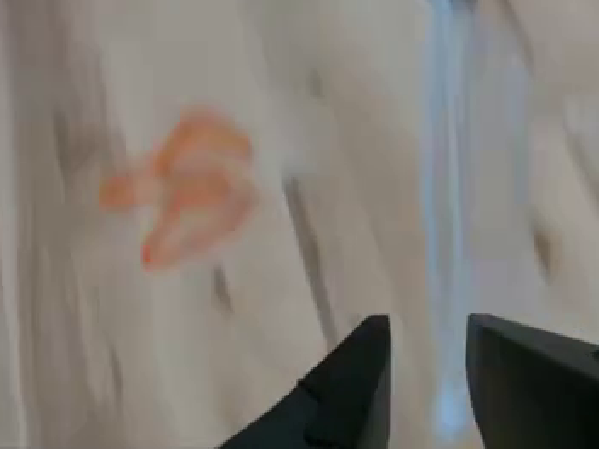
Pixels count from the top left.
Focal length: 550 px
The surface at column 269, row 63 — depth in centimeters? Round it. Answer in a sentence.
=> It's roughly 37 centimeters from the lens.
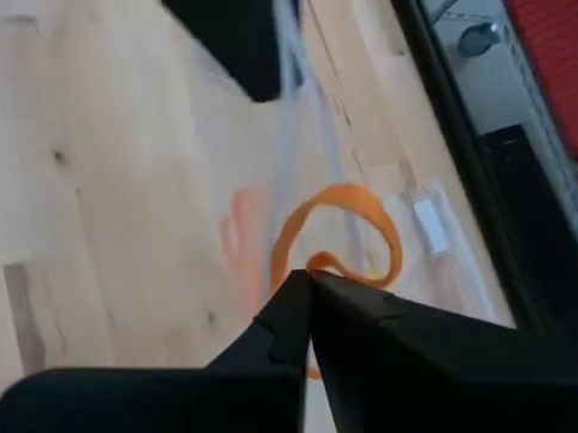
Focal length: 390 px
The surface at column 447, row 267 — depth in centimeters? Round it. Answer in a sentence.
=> It's roughly 33 centimeters from the lens.
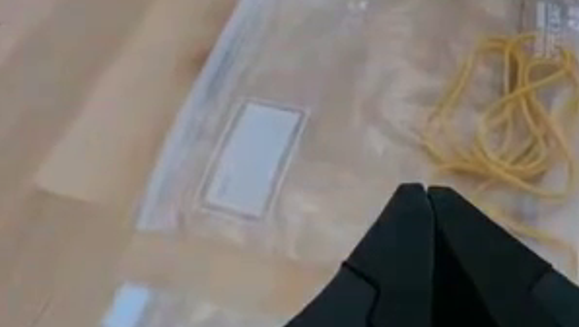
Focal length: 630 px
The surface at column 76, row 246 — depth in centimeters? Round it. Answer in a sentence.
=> It's roughly 22 centimeters from the lens.
